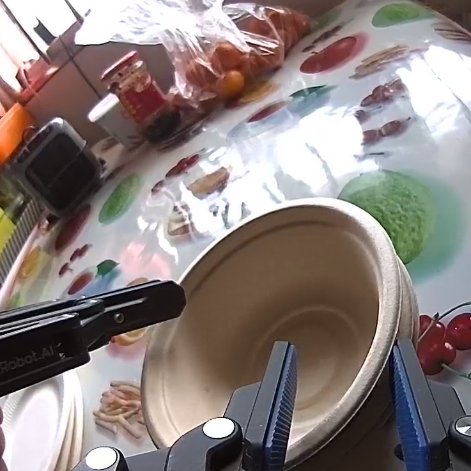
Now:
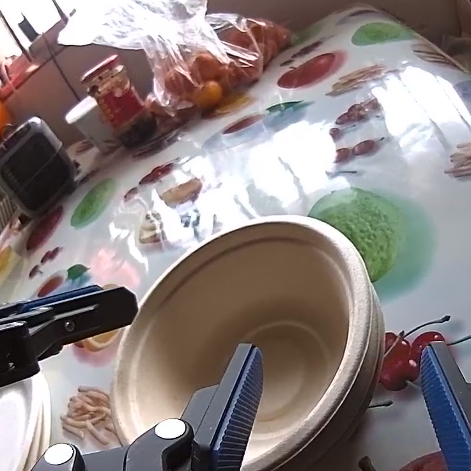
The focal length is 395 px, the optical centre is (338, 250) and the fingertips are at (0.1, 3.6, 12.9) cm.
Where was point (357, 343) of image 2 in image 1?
[387, 326]
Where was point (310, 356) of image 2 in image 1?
[342, 342]
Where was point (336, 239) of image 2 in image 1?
[363, 220]
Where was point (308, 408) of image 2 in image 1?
[340, 394]
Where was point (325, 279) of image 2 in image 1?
[354, 262]
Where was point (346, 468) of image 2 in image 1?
[381, 456]
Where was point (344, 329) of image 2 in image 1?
[374, 312]
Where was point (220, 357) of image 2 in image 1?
[251, 346]
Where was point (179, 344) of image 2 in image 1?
[210, 334]
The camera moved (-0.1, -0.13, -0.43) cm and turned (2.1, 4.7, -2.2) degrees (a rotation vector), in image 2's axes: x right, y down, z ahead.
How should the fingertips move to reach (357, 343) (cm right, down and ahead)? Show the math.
In image 1: (387, 326)
Lens distortion: small
Corrected for the turn = (387, 326) rotated by (-2.1, -4.7, 2.2) degrees = (351, 342)
Disparity in x = 351 − 357 = -6 px, too small to triangulate
Depth ≈ 13.4 cm
Right of the camera = (x − centre x) × depth ÷ focal length = (357 − 338) × 13.4 ÷ 395 = 0.6 cm
Down from the camera = (y − centre y) × depth ÷ focal length = (343 − 250) × 13.4 ÷ 395 = 3.2 cm
Offset = (right, down, depth) − fingertips = (0.6, 3.2, 13.4) − (0.1, 3.6, 12.9) = (0.5, -0.4, 0.5) cm
Between the fingers? maybe
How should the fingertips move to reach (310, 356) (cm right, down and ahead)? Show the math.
In image 1: (342, 342)
Lens distortion: small
Corrected for the turn = (342, 342) rotated by (-2.1, -4.7, 2.2) degrees = (306, 357)
Disparity in x = 306 − 310 = -4 px, too small to triangulate
Depth ≈ 19.3 cm
Right of the camera = (x − centre x) × depth ÷ focal length = (310 − 338) × 19.3 ÷ 395 = -1.4 cm
Down from the camera = (y − centre y) × depth ÷ focal length = (356 − 250) × 19.3 ÷ 395 = 5.2 cm
Offset = (right, down, depth) − fingertips = (-1.4, 5.2, 19.3) − (0.1, 3.6, 12.9) = (-1.5, 1.6, 6.4) cm
Between the fingers? no
